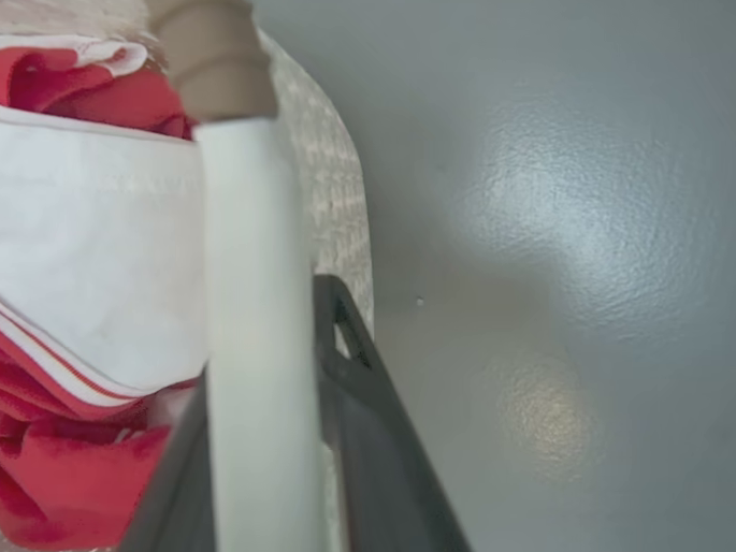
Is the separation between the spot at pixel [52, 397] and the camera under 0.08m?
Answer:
no
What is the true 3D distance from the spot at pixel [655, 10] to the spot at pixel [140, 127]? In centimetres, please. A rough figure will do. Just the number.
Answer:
18
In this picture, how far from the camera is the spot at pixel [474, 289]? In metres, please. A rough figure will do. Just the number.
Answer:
0.21
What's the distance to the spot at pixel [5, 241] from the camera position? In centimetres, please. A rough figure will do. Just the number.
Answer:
13
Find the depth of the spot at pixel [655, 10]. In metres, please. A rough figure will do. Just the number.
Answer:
0.19
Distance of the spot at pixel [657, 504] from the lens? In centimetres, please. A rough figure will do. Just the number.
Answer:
21
